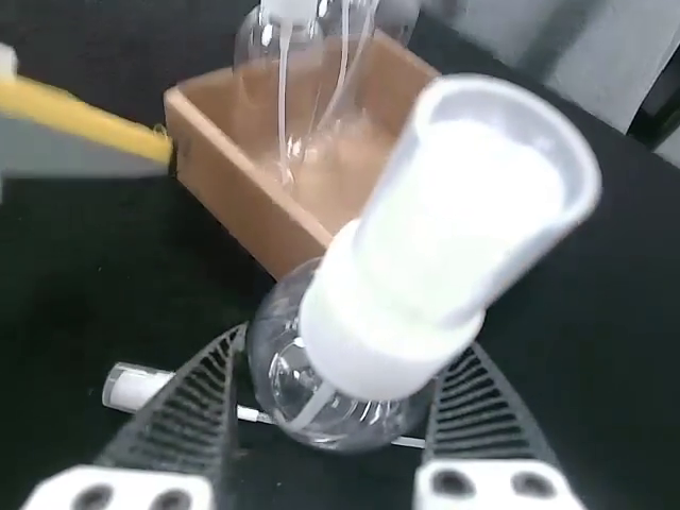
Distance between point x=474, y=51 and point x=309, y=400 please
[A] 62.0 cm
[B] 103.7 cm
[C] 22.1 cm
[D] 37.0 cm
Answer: D
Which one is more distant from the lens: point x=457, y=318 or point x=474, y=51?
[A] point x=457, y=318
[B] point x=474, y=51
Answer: B
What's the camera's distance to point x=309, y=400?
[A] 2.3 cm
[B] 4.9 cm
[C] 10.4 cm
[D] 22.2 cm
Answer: C
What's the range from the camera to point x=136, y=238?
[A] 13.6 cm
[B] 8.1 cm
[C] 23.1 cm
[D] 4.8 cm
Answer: C
